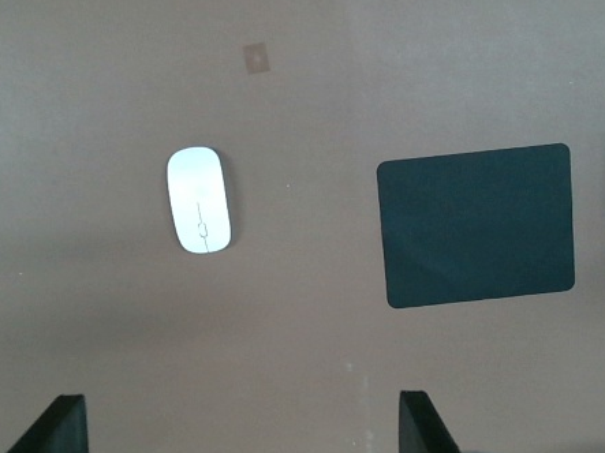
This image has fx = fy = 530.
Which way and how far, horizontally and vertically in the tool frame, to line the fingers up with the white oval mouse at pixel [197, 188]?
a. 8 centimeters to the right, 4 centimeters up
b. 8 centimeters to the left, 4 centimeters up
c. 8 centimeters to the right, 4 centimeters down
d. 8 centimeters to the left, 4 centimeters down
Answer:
b. 8 centimeters to the left, 4 centimeters up
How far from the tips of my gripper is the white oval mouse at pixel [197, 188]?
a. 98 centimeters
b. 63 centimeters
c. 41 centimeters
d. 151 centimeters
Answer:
c. 41 centimeters
